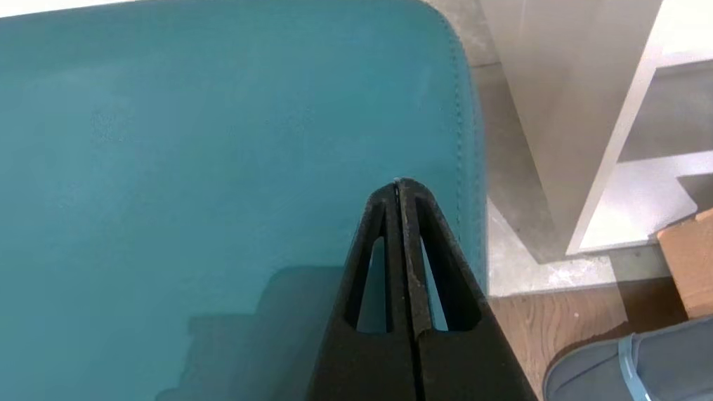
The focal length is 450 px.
**distance from camera to the point at (x=265, y=103), in cm? No need to be exact. Use a full sentence.**
The camera sees the point at (x=265, y=103) at a depth of 20 centimetres.

**camera-to-grey slipper at (x=665, y=371) minus camera-to-point at (x=138, y=71), in cm? No need to be exact. Use a full sentence.**
The camera's distance to the grey slipper at (x=665, y=371) is greater than its distance to the point at (x=138, y=71) by 31 centimetres.

**So how much further back is the point at (x=516, y=112) than the point at (x=12, y=50), then, in cm? No need to be exact. Use a full sentence.**
The point at (x=516, y=112) sits deeper in the scene than the point at (x=12, y=50), by 74 centimetres.

**Depth check: is the point at (x=707, y=74) in front of the point at (x=244, y=144) from the camera's point of view? (yes/no)**
No.

**How far from the camera would you say the point at (x=20, y=204) is, in cm? No need to be exact. Use a full sentence.**
The estimated depth of the point at (x=20, y=204) from the camera is 20 centimetres.

**How far apart are the point at (x=20, y=204) and the grey slipper at (x=665, y=371) in real space, point to point, in cm? No need to be exact. Use a full sentence.**
The actual distance between the point at (x=20, y=204) and the grey slipper at (x=665, y=371) is close to 65 centimetres.

